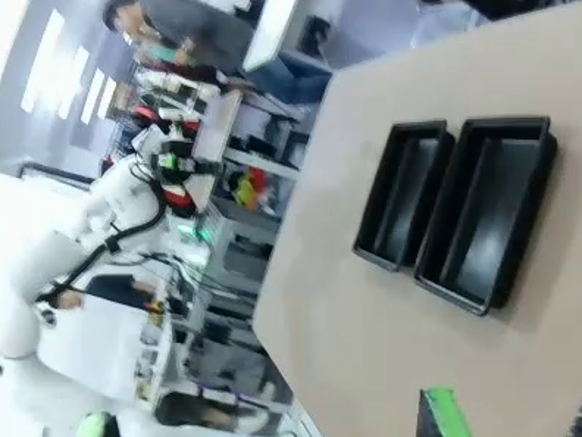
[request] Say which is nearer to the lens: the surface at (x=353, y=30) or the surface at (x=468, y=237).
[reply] The surface at (x=468, y=237).
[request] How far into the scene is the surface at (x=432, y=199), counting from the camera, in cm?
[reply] 61.6 cm.
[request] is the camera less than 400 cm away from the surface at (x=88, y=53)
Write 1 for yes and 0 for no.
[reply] 0
